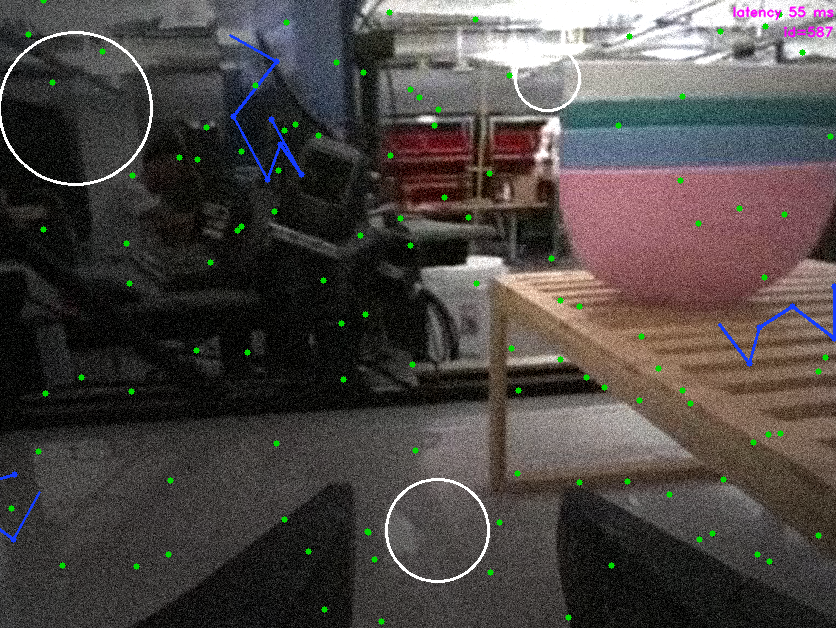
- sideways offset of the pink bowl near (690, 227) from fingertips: 0.14 metres right.
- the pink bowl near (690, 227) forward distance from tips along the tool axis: 0.26 metres.
